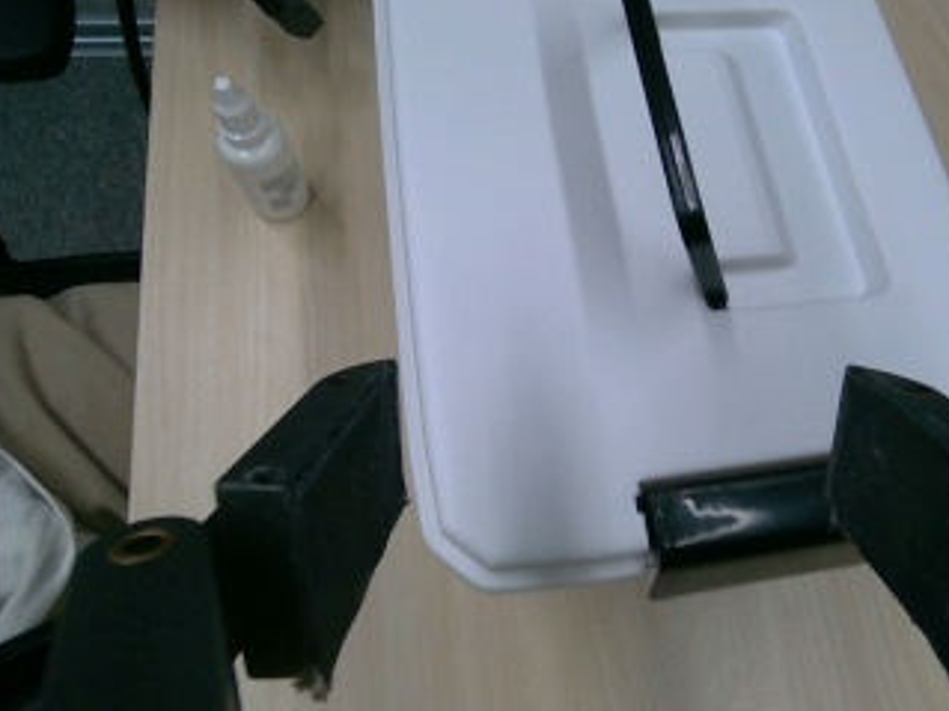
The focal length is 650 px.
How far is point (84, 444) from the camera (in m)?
0.373
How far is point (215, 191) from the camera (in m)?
0.343
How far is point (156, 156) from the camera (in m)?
0.346
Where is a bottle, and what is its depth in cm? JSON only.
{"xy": [263, 156], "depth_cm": 28.8}
